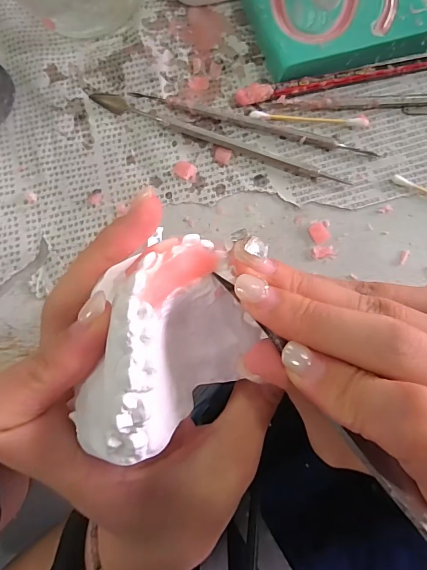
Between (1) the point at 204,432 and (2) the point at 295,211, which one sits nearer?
(1) the point at 204,432

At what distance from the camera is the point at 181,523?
0.161m

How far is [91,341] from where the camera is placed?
0.120 metres

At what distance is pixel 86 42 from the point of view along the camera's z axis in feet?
0.784

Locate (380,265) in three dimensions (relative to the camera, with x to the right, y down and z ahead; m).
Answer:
(0.096, -0.012, 0.208)

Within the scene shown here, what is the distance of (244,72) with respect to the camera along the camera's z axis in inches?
8.97

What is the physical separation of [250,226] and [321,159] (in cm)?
6.1

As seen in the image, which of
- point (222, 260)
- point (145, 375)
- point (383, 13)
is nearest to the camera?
point (145, 375)

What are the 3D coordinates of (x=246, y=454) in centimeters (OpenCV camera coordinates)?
(1.4, 6.4, 16.2)

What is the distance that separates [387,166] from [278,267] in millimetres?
128

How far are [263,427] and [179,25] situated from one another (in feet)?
0.800

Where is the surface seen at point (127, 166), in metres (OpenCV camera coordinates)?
(-0.051, -0.073, 0.225)

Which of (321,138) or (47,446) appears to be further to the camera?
(321,138)

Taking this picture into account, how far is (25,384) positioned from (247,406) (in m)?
0.082

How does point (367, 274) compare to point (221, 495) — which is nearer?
point (221, 495)

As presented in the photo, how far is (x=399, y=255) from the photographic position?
207 millimetres

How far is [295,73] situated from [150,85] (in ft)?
0.299

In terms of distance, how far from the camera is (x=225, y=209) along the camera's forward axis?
0.218m

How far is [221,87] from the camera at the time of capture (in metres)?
0.228

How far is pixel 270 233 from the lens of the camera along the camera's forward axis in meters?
0.214

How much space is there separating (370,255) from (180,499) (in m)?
0.148

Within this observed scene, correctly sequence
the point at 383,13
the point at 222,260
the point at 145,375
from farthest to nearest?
the point at 383,13 > the point at 222,260 > the point at 145,375

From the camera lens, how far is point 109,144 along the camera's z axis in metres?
0.228
